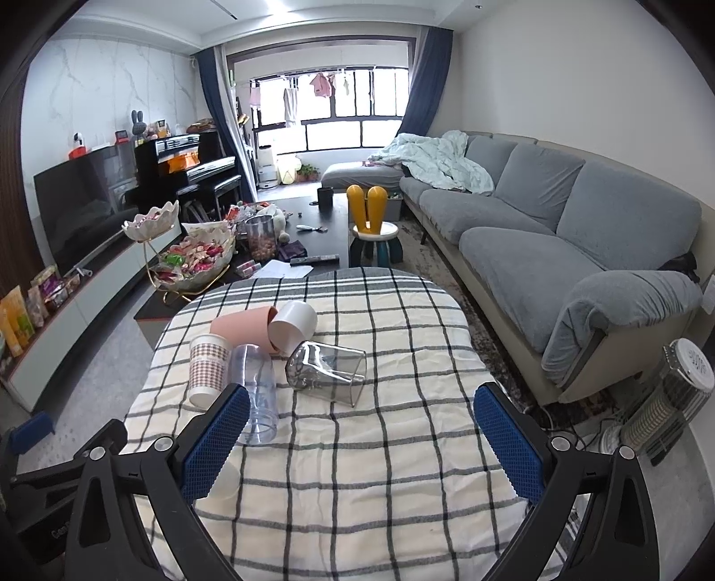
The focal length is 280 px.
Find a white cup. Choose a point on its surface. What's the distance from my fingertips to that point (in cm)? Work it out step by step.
Where the fingertips would meet: pixel (363, 382), depth ≈ 12.9 cm
White cup: pixel (294, 325), depth ≈ 38.8 cm
Ahead = object depth - fingertip depth = 38.8 - 12.9 = 25.9 cm
Right of the fingertips ≈ -9.8 cm
Down from the fingertips ≈ -1.0 cm
Distance = √(ahead² + right² + down²) = √(25.9² + (-9.8)² + (-1.0)²) = 27.7 cm
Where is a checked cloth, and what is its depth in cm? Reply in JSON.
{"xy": [393, 487], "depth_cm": 25.3}
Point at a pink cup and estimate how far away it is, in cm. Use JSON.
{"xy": [244, 327], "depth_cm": 38.8}
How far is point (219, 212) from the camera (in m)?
2.430
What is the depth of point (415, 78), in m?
2.378
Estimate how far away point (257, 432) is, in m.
0.283
